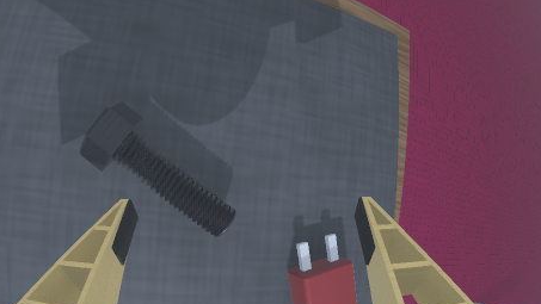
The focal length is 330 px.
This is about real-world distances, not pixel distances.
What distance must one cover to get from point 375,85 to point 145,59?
178 millimetres

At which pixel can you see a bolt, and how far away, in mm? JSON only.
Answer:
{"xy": [161, 175], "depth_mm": 165}

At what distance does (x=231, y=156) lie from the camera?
0.674ft

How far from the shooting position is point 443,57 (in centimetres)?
149.2

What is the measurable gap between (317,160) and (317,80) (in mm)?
58

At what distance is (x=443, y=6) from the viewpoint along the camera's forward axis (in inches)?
61.69

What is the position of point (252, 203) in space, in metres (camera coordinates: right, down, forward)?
(-0.011, 0.032, 0.208)

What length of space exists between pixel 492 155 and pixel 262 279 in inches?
75.03

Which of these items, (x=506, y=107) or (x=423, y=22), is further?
(x=506, y=107)

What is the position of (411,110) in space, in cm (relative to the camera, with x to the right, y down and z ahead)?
(59.9, -18.4, 133.4)

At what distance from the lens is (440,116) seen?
4.661ft

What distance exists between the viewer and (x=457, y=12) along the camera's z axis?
1.631m

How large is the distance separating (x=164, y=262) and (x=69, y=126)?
9.6cm

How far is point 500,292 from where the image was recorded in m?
1.606

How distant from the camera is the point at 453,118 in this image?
1.468 metres

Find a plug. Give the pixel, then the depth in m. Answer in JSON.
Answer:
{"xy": [323, 286], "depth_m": 0.195}

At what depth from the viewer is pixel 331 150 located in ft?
0.778

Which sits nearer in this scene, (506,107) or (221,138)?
(221,138)

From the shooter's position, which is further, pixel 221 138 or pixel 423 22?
pixel 423 22
